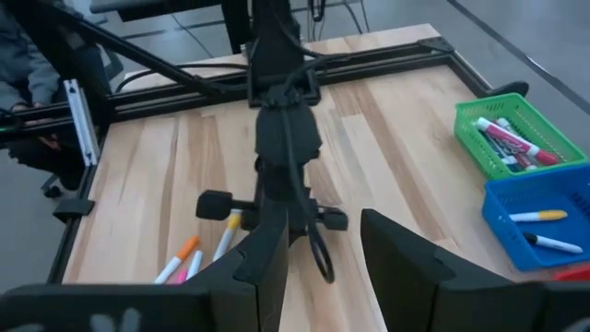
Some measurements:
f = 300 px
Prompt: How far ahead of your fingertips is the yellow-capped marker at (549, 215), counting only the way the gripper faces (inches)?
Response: 10

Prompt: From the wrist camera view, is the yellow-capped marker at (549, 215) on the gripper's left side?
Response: No.

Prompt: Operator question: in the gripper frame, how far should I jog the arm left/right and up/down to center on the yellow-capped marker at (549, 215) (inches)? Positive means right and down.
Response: [13, 6]

